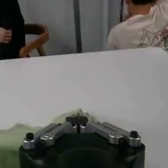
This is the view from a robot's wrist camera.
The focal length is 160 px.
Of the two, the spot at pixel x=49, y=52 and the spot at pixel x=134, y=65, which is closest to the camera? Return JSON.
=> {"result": "spot at pixel x=134, y=65"}
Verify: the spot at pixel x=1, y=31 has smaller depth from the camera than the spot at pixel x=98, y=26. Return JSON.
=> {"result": true}
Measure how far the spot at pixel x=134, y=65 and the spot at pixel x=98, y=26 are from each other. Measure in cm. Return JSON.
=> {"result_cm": 141.0}
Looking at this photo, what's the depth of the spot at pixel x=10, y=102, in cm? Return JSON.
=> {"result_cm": 39.8}
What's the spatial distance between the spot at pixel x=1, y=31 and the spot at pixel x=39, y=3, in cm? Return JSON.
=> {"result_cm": 83.6}
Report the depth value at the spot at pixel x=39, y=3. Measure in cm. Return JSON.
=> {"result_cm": 166.1}
